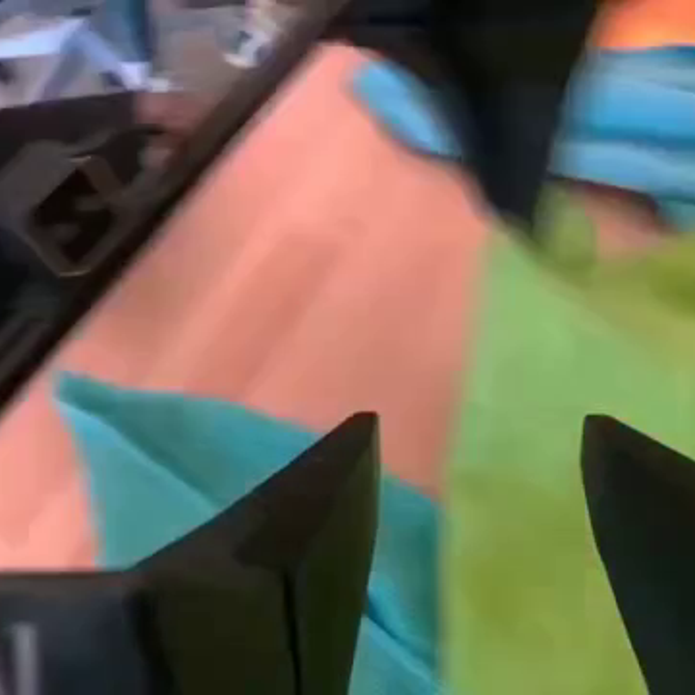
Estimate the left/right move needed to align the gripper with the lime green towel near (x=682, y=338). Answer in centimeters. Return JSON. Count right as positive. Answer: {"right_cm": 9.4}
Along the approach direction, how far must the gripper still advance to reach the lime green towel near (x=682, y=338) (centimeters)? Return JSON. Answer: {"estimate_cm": 15.6}
